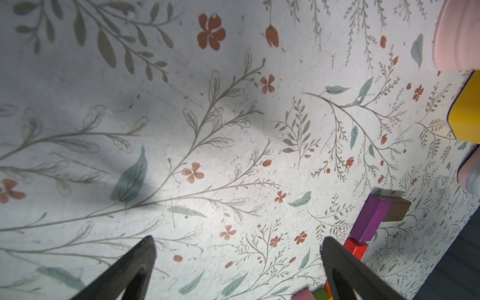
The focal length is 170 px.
Any idea how wide the purple block at (375, 208) is? (Unit: m) Digits only.
0.029
The purple block at (375, 208) — how long is it? (Unit: m) Digits only.
0.057
